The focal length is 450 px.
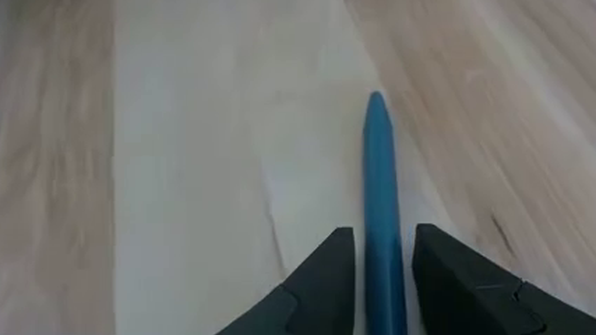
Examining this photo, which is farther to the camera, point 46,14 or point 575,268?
point 46,14

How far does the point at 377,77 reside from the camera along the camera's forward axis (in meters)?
0.108

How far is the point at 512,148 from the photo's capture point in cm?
9.4

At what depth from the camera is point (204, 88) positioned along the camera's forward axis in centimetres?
11.9

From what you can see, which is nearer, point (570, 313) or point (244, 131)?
point (570, 313)

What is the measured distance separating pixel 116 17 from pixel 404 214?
0.104 metres

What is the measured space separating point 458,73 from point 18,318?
109mm

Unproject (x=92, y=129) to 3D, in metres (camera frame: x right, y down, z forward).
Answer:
(-0.051, -0.010, 0.119)

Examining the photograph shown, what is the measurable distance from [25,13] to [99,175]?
7.1 centimetres

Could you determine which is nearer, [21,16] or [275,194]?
[275,194]

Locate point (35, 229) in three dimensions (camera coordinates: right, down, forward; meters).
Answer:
(-0.058, 0.014, 0.107)

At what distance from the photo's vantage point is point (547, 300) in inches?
2.54

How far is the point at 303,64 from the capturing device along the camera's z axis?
115mm

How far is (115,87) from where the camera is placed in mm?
125

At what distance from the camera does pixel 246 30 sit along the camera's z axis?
0.127 m

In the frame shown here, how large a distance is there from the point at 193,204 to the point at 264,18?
0.057m

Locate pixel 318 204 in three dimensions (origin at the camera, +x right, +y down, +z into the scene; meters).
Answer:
(0.005, 0.008, 0.094)

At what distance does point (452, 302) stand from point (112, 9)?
0.416 feet

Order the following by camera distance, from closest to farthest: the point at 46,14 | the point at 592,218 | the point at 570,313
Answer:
the point at 570,313 → the point at 592,218 → the point at 46,14

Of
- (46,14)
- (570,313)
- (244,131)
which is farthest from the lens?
(46,14)

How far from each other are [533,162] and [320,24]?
0.065m

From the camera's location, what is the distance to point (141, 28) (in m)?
0.134

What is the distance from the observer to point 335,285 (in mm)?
74
